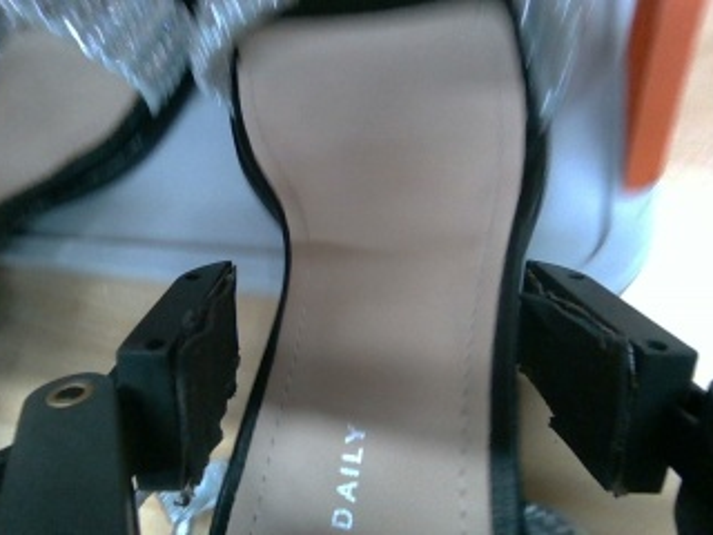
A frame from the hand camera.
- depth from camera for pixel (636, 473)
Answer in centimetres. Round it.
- About 7 cm.
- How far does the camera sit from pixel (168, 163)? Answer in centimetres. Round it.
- About 16 cm.
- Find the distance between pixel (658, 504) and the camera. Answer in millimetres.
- About 87 mm.
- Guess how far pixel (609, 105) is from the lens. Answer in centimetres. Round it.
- About 12 cm.
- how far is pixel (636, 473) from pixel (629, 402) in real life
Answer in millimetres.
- About 12 mm.
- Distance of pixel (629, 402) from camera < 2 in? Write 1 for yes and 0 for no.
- 0
